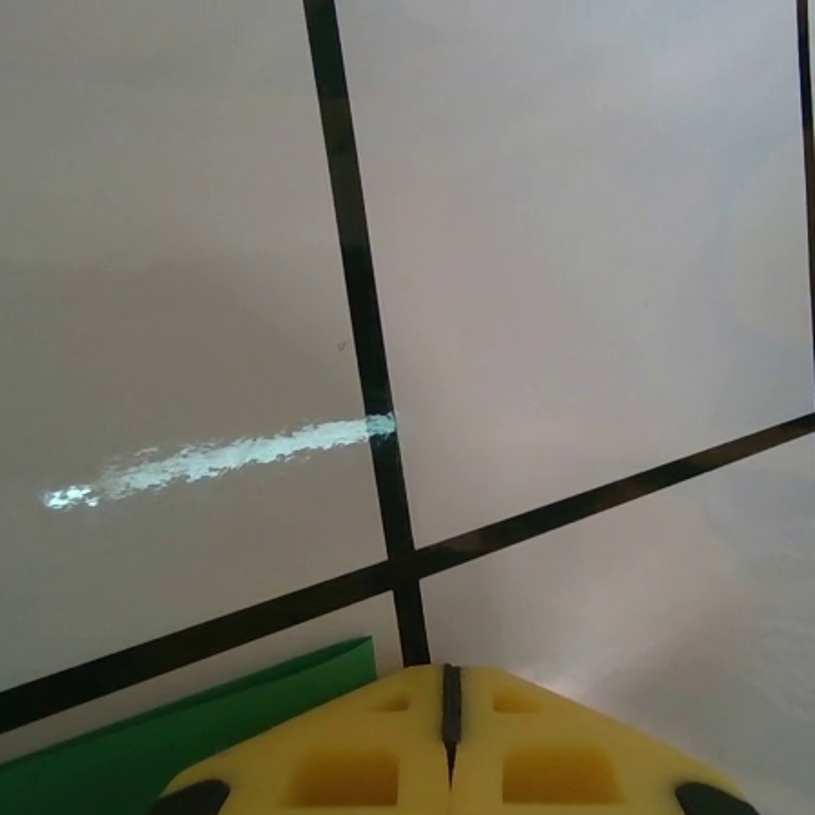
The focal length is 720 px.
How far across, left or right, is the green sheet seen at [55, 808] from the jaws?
left: 3.9 cm
